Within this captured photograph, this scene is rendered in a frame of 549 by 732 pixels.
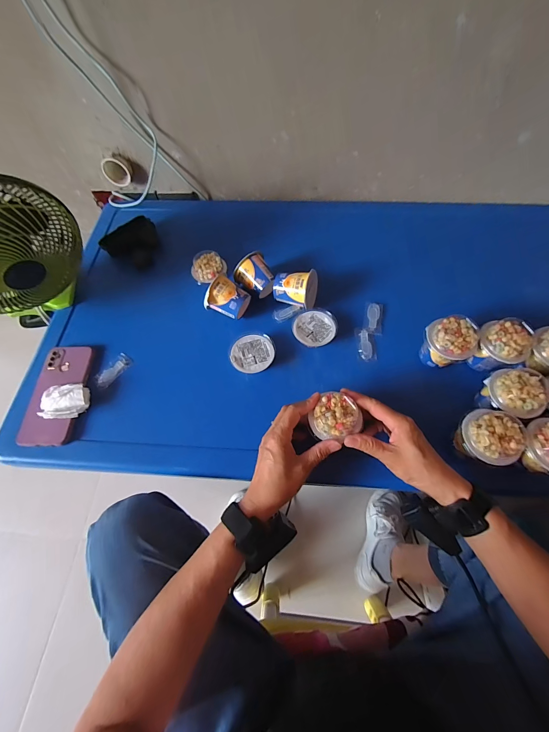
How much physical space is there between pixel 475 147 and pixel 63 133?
81.0 centimetres

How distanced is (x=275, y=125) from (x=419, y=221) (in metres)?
0.352

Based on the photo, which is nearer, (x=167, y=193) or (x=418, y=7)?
(x=418, y=7)

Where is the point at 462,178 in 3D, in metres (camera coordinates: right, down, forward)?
(0.396, -0.395, 0.615)

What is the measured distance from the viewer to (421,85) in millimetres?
479

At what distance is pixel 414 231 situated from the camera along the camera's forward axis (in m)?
0.620

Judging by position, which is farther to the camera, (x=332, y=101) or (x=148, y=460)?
(x=332, y=101)

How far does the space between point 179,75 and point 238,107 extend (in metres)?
0.108

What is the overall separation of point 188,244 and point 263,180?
0.723 ft

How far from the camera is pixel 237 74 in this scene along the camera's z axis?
19.44 inches

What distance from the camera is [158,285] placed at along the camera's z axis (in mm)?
562

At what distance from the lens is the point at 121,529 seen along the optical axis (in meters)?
0.332

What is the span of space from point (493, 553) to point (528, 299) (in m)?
0.469

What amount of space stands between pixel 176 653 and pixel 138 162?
0.825m

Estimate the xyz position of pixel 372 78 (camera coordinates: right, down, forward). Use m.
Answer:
(0.160, -0.468, 0.474)

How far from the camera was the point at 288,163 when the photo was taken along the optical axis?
602 mm

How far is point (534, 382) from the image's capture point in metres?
0.379

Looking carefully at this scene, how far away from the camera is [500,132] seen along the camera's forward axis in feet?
1.747

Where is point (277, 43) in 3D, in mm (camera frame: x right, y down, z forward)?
(4, -500, 452)

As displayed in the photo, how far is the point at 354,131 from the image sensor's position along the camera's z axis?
54.1 centimetres

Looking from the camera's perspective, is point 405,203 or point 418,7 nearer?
point 418,7
